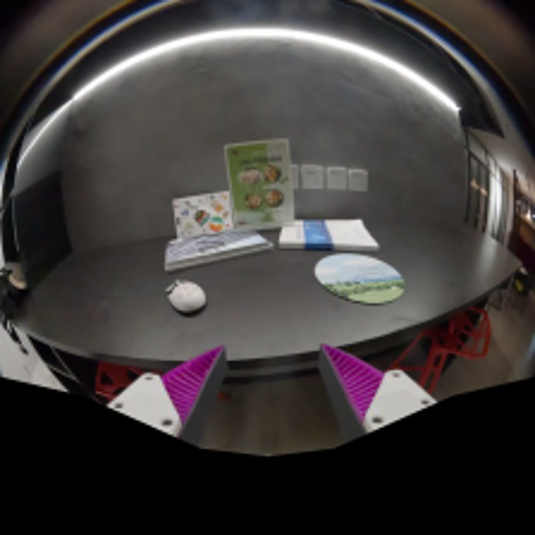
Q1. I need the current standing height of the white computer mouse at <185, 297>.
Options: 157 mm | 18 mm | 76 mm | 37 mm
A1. 37 mm

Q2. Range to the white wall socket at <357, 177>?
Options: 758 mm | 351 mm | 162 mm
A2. 758 mm

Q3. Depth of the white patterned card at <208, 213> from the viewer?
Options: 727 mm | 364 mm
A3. 727 mm

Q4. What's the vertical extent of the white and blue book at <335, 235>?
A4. 28 mm

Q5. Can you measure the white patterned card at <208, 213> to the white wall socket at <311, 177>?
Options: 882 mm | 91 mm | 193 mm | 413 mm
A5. 413 mm

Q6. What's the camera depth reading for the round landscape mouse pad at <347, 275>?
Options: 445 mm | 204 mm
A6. 445 mm

